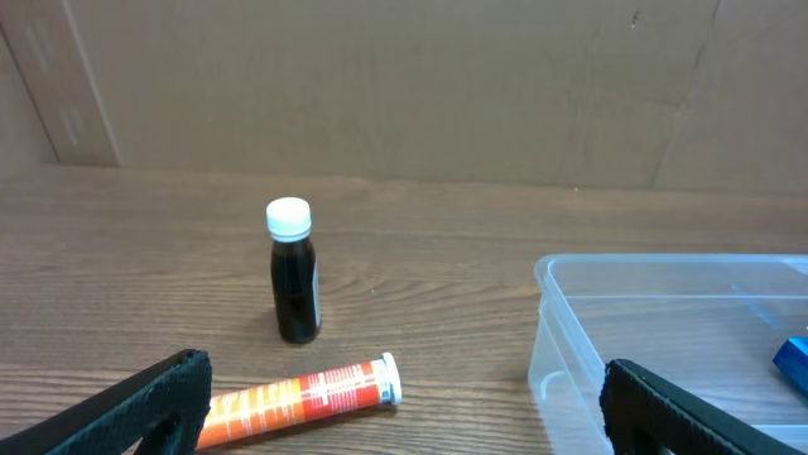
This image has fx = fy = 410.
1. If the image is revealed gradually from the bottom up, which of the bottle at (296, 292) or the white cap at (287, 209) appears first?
the bottle
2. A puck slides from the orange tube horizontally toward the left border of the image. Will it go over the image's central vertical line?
no
